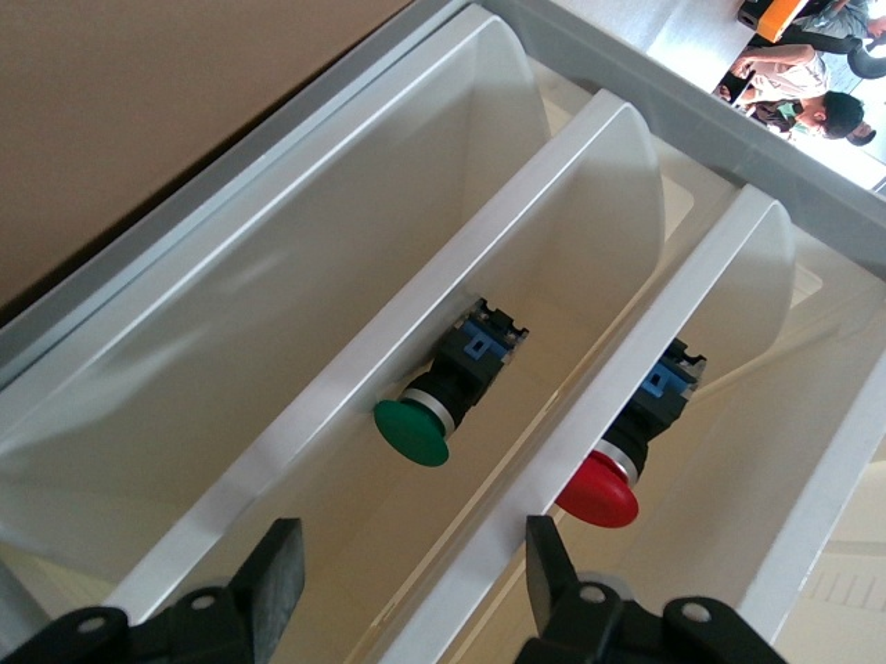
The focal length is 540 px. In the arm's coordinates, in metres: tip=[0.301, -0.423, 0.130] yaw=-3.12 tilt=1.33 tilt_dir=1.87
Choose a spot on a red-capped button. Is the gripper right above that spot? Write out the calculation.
Red-capped button: at (600, 489)
Spot straight below the gripper: (316, 449)
Gap right in the image ≈ 0.053 m
Gap up in the image ≈ -0.026 m
Image right, in the arm's axes = (cos(yaw), sin(yaw)) = (cos(-3.12), sin(-3.12)) = (-1.000, -0.022)
Image up, in the arm's axes = (-sin(yaw), cos(yaw)) = (0.022, -1.000)
Move = gap right × image right + gap up × image up = 0.053 × (-1.000, -0.022) + (-0.026) × (0.022, -1.000) = (-0.054, 0.025) m
New position = tip + move = (0.301, -0.423) + (-0.054, 0.025) = (0.247, -0.398) m
Distance to move = √((-0.054)² + 0.025²) = 0.060 m
Lined up (within 0.02 m)? 0.060 ≥ 0.02, so no
